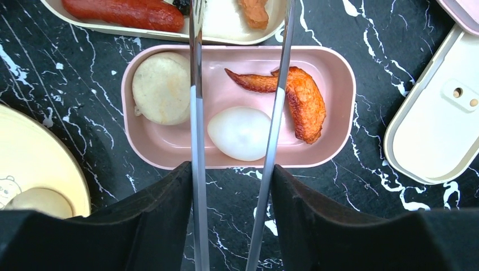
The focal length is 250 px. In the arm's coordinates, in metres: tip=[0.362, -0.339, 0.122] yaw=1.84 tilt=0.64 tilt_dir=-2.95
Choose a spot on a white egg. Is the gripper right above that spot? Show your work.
White egg: pixel (238, 126)
Going straight down, the gripper lands at: (227, 142)
Gap right in the image: about 0.009 m
Gap up in the image: about 0.014 m
Image right, in the arm's axes = (cos(yaw), sin(yaw)) = (cos(1.84), sin(1.84)) = (-0.266, 0.964)
Image up, in the arm's axes = (-sin(yaw), cos(yaw)) = (-0.964, -0.266)
Move = gap right * image right + gap up * image up = 0.009 * (-0.266, 0.964) + 0.014 * (-0.964, -0.266) = (-0.016, 0.005) m
Target = tip + move = (0.362, -0.339) + (-0.016, 0.005) = (0.346, -0.334) m
Length of the move = sqrt((-0.016)^2 + 0.005^2) = 0.017 m
Lined up (within 0.02 m)? 0.017 < 0.02, so yes
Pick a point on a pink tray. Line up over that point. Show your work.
Pink tray: pixel (160, 143)
Going straight down, the gripper lands at: (227, 142)
Gap right in the image: about -0.064 m
Gap up in the image: about -0.008 m
Image right, in the arm's axes = (cos(yaw), sin(yaw)) = (cos(1.84), sin(1.84)) = (-0.266, 0.964)
Image up, in the arm's axes = (-sin(yaw), cos(yaw)) = (-0.964, -0.266)
Move = gap right * image right + gap up * image up = -0.064 * (-0.266, 0.964) + (-0.008) * (-0.964, -0.266) = (0.025, -0.060) m
Target = tip + move = (0.362, -0.339) + (0.025, -0.060) = (0.387, -0.399) m
Length of the move = sqrt(0.025^2 + (-0.060)^2) = 0.065 m
Lined up before moving (within 0.02 m)? 0.065 >= 0.02, so no
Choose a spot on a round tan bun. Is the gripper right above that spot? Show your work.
Round tan bun: pixel (160, 86)
Going straight down, the gripper lands at: (227, 142)
Gap right in the image: about -0.052 m
Gap up in the image: about 0.047 m
Image right, in the arm's axes = (cos(yaw), sin(yaw)) = (cos(1.84), sin(1.84)) = (-0.266, 0.964)
Image up, in the arm's axes = (-sin(yaw), cos(yaw)) = (-0.964, -0.266)
Move = gap right * image right + gap up * image up = -0.052 * (-0.266, 0.964) + 0.047 * (-0.964, -0.266) = (-0.031, -0.063) m
Target = tip + move = (0.362, -0.339) + (-0.031, -0.063) = (0.331, -0.402) m
Length of the move = sqrt((-0.031)^2 + (-0.063)^2) = 0.070 m
Lined up (within 0.02 m)? 0.070 >= 0.02, so no
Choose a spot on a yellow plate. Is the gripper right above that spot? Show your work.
Yellow plate: pixel (39, 165)
Going straight down, the gripper lands at: (227, 142)
Gap right in the image: about -0.186 m
Gap up in the image: about -0.030 m
Image right, in the arm's axes = (cos(yaw), sin(yaw)) = (cos(1.84), sin(1.84)) = (-0.266, 0.964)
Image up, in the arm's axes = (-sin(yaw), cos(yaw)) = (-0.964, -0.266)
Move = gap right * image right + gap up * image up = -0.186 * (-0.266, 0.964) + (-0.030) * (-0.964, -0.266) = (0.078, -0.171) m
Target = tip + move = (0.362, -0.339) + (0.078, -0.171) = (0.440, -0.510) m
Length of the move = sqrt(0.078^2 + (-0.171)^2) = 0.188 m
Lined up (within 0.02 m)? 0.188 >= 0.02, so no
